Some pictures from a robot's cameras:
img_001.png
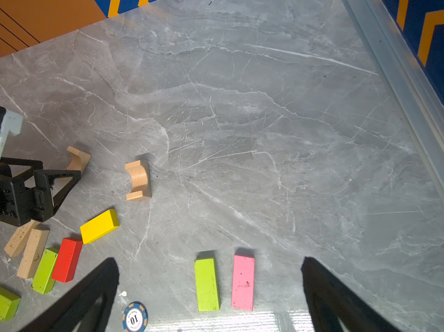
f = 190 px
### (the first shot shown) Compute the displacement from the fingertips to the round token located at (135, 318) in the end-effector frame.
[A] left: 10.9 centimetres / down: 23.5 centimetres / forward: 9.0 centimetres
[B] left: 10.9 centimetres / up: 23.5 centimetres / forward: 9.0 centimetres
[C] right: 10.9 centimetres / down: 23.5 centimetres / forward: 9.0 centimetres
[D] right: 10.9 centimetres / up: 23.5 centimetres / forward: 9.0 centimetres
A

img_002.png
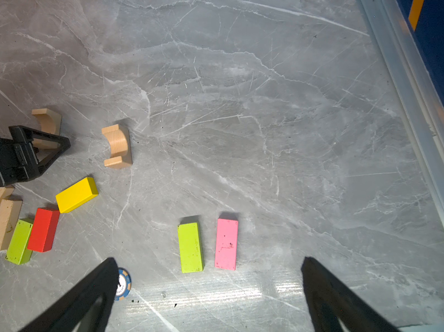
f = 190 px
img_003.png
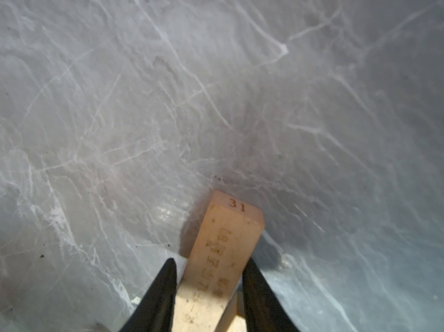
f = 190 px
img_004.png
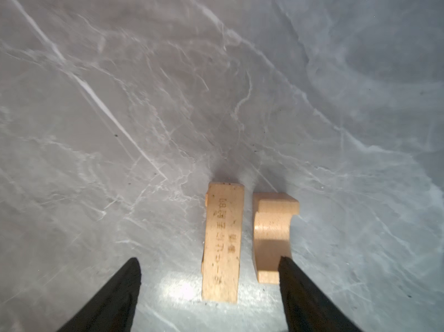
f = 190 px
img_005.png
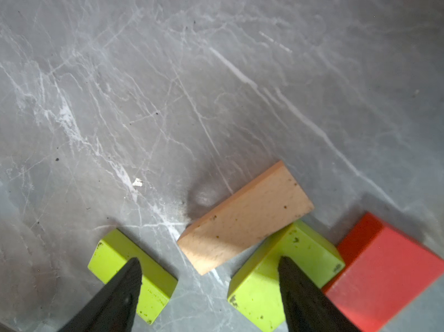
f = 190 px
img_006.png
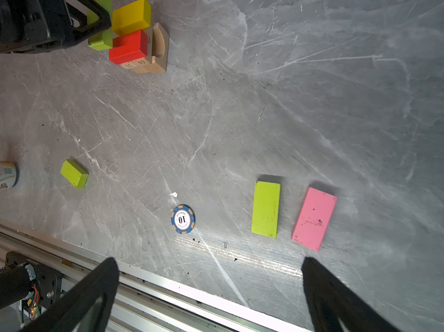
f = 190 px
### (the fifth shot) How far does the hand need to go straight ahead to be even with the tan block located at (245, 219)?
1.3 centimetres

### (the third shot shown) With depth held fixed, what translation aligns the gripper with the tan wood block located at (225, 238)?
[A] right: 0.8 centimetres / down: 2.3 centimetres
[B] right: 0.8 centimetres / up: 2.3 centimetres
B

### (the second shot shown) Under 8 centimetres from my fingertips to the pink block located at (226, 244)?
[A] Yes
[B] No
B

